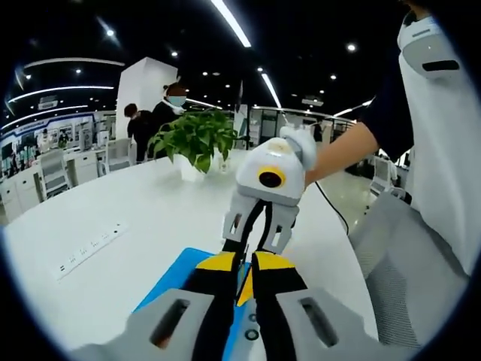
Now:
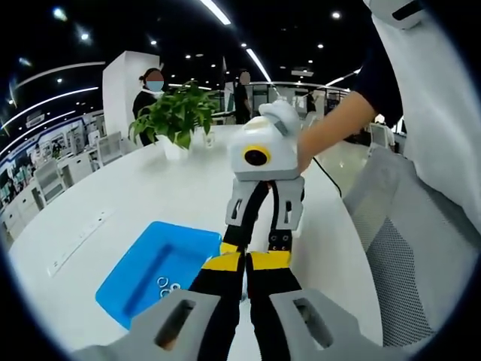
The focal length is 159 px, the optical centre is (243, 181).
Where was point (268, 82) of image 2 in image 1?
[278, 108]
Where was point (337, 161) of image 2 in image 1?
[339, 192]
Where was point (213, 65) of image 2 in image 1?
[227, 86]
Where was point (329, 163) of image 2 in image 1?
[331, 192]
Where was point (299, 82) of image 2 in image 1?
[308, 111]
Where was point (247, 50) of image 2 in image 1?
[262, 75]
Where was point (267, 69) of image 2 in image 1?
[278, 95]
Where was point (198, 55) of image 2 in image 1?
[214, 73]
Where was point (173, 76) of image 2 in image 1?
[187, 90]
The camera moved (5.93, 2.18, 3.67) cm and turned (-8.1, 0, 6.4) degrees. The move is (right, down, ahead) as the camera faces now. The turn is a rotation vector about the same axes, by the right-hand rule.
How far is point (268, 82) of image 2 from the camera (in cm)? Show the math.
Same point in image 1: (278, 108)
Lens distortion: too large to triangulate
Estimated depth ≈ 476.6 cm
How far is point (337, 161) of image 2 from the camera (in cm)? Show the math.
Same point in image 1: (339, 192)
Lens distortion: too large to triangulate
Estimated depth ≈ 302.4 cm
